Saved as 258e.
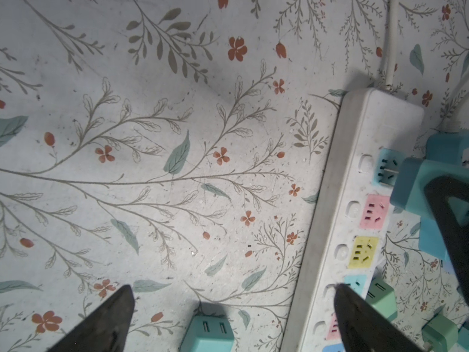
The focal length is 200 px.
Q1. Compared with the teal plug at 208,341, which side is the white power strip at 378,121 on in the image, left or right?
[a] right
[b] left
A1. [a] right

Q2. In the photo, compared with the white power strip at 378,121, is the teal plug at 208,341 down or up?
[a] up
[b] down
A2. [b] down

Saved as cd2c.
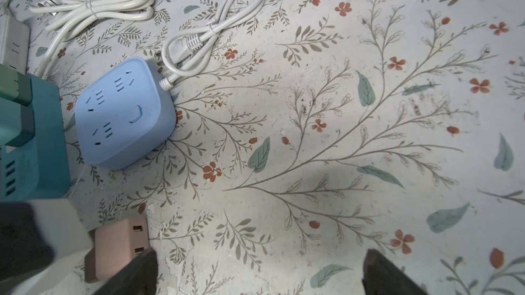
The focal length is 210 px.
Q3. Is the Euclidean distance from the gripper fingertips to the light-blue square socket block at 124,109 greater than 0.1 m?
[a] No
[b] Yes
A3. [b] Yes

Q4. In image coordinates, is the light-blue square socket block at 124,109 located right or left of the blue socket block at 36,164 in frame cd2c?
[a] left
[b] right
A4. [b] right

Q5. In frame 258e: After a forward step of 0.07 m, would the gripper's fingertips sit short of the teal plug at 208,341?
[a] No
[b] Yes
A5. [a] No

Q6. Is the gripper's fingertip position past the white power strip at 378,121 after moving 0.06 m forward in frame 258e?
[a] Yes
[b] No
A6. [b] No

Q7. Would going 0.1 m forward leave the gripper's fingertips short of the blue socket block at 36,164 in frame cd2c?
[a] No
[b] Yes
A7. [b] Yes

